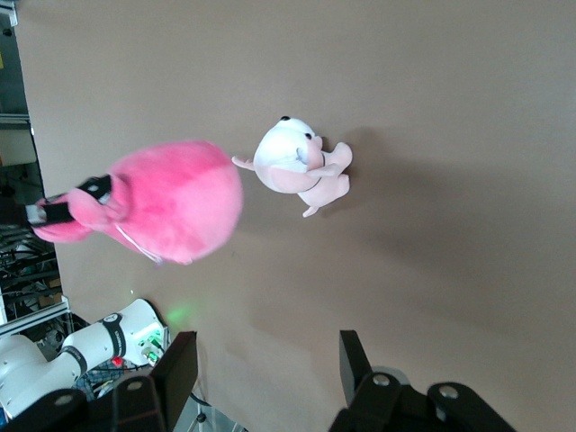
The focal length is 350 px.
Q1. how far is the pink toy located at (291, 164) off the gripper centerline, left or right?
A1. 0.015 metres to the right

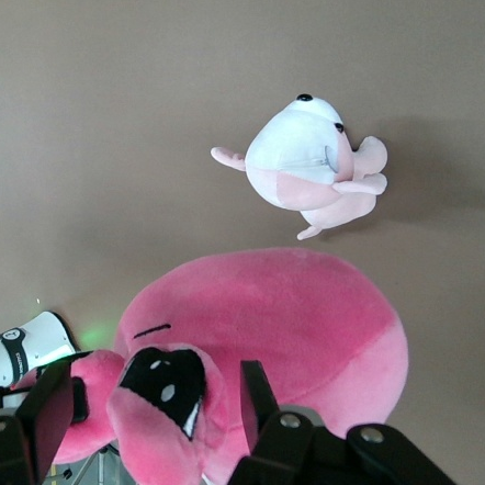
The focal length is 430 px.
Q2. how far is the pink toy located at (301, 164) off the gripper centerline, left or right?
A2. 0.120 metres to the right

